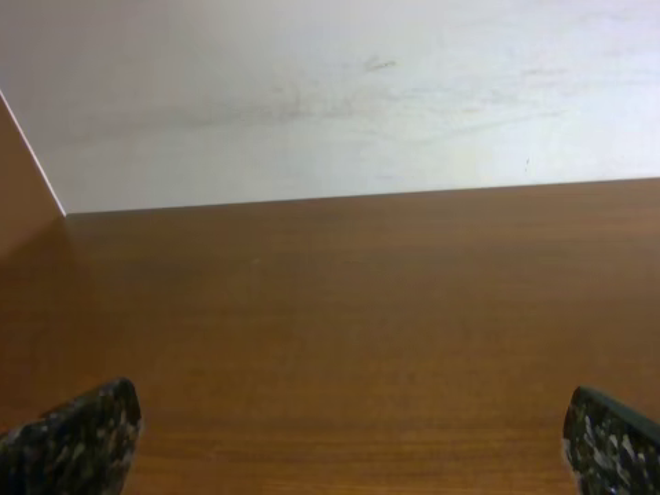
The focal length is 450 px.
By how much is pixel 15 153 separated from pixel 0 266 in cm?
17.1

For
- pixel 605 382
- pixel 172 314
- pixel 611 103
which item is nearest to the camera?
pixel 605 382

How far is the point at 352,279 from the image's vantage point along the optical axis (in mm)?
456

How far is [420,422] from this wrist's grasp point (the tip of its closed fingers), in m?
0.223

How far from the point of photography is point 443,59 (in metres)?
0.531

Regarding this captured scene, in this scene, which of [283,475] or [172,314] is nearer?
[283,475]

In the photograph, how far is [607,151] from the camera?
0.550 meters

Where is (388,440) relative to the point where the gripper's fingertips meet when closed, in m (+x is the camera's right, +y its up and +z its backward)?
(0.033, -0.092, -0.192)

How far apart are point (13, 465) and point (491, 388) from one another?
0.982ft

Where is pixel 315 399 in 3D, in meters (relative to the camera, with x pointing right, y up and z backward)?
(-0.010, -0.111, -0.328)

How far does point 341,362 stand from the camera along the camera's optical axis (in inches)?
14.01

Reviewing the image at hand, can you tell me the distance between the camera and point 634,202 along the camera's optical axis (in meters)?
0.503

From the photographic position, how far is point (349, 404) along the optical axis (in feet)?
1.041

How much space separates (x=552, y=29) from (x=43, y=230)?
2.456ft

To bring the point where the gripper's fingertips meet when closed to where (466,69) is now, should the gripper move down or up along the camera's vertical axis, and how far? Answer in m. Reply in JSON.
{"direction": "up", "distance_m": 0.251}

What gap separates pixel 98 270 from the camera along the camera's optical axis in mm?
559

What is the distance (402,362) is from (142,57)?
20.19 inches

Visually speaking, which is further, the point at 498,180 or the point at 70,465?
the point at 498,180

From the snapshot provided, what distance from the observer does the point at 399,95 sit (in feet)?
1.840

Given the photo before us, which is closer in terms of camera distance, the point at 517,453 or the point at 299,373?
the point at 517,453

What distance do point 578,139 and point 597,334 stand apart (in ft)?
1.043

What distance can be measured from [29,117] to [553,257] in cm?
72.0

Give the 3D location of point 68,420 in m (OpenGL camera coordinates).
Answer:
(-0.042, -0.028, -0.075)

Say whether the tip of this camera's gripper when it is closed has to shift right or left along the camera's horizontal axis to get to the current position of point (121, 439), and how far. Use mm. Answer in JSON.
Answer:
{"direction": "left", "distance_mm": 47}

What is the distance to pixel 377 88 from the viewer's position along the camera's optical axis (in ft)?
1.843

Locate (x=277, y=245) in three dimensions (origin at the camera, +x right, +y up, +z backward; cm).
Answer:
(-6.2, 0.2, -54.3)

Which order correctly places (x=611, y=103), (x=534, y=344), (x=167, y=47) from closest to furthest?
1. (x=534, y=344)
2. (x=611, y=103)
3. (x=167, y=47)
